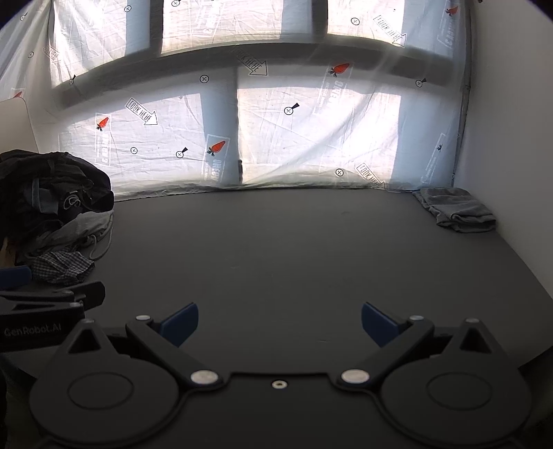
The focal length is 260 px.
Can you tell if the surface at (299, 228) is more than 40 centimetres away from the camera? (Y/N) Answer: Y
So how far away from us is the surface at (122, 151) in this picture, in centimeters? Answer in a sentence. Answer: Looking through the camera, the surface at (122, 151) is about 82.2 centimetres away.
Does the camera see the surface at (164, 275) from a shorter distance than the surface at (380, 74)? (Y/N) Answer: Y
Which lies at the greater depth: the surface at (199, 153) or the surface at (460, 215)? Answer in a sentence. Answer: Depth comparison of the surface at (199, 153) and the surface at (460, 215): the farther is the surface at (199, 153).
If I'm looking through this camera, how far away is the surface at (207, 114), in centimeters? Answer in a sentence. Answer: Seen from the camera, the surface at (207, 114) lies at a depth of 77.4 centimetres.
